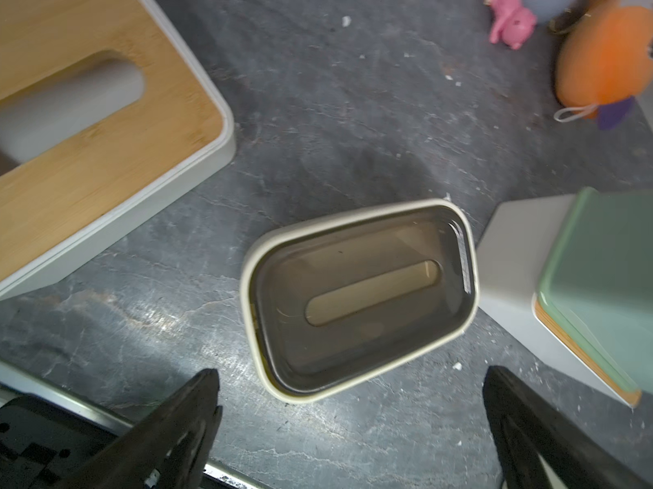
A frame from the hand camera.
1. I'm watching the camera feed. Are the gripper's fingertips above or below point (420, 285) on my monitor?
Below.
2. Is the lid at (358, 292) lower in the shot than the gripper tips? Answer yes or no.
No.
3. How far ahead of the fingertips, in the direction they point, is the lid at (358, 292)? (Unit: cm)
About 11.0 cm.
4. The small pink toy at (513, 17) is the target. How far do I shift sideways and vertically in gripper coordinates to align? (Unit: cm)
Right by 18.9 cm, then up by 15.6 cm.
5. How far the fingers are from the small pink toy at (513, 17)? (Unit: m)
About 0.413 m.
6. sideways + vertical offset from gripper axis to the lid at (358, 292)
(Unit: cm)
Right by 0.4 cm, then down by 4.7 cm.
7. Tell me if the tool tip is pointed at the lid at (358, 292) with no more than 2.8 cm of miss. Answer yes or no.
No.
